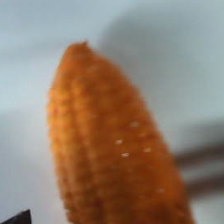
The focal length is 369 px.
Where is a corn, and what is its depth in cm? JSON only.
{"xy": [136, 221], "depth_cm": 10.4}
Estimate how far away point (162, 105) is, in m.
0.161
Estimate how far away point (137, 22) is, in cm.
15.9
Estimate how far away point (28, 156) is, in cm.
15.4
